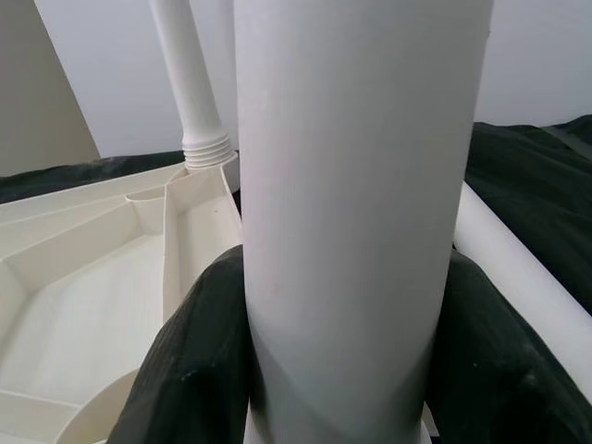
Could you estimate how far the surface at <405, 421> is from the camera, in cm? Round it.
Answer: 7 cm
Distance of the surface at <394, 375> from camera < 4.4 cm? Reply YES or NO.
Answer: NO
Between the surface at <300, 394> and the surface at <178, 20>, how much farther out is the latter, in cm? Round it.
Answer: 34 cm
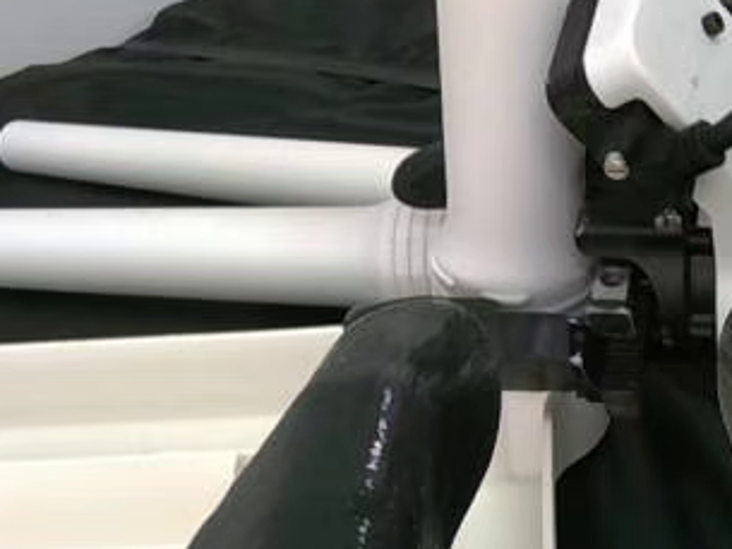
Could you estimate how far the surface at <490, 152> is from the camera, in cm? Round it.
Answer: 25 cm
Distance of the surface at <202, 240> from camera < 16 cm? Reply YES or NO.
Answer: NO
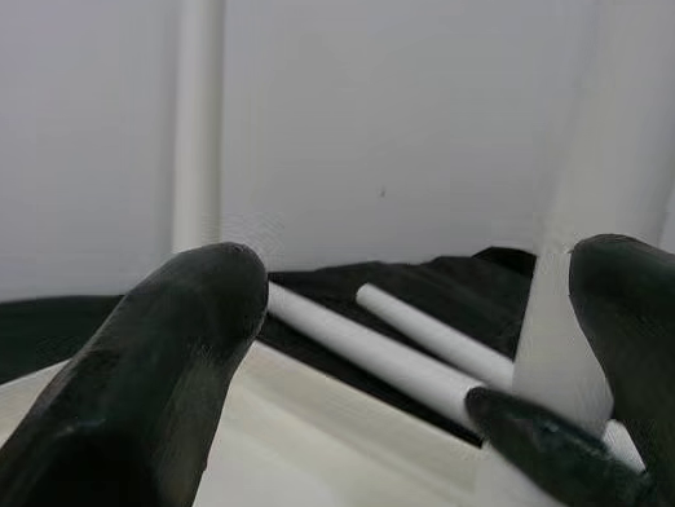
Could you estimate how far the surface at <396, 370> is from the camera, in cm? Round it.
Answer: 40 cm
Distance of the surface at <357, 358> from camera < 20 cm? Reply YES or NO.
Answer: NO
